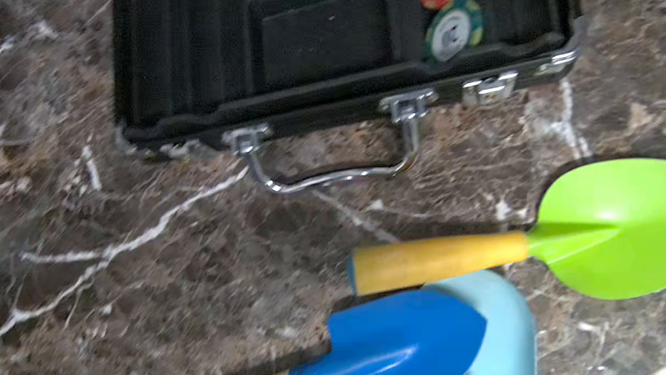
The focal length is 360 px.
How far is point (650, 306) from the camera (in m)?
0.203
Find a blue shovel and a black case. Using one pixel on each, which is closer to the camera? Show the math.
Blue shovel: pixel (405, 340), depth: about 21.3 cm
Black case: pixel (265, 49), depth: about 25.9 cm
Comparison: 21.3 < 25.9
Closer to the camera: blue shovel
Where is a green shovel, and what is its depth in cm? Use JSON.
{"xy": [637, 220], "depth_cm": 20.5}
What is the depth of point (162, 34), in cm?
27.3
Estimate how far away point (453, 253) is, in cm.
20.5
